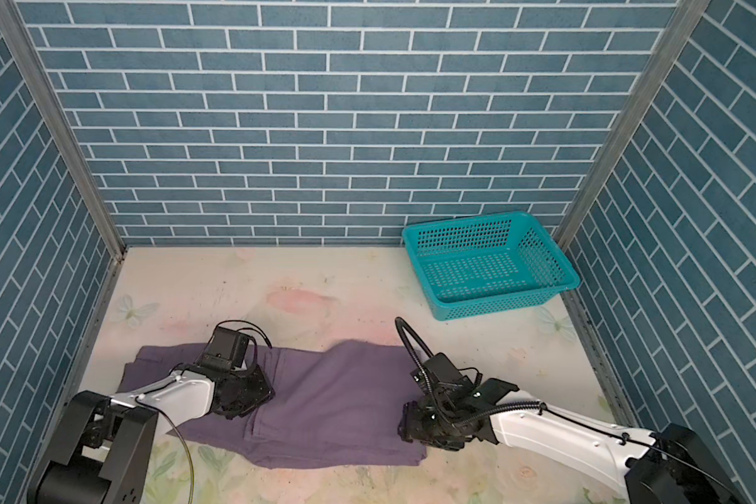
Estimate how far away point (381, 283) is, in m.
1.164
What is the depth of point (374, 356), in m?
1.002
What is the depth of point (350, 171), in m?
1.080
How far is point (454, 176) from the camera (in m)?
1.103
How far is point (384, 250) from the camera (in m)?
1.247
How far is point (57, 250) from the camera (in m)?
0.999
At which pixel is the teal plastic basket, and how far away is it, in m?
(470, 266), 1.199 m
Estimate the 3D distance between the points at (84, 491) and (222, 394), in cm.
25.7
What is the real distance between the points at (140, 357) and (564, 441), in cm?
81.9
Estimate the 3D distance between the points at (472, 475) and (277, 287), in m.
0.601
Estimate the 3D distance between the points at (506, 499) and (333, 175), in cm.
76.4
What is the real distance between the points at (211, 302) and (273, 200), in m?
0.295
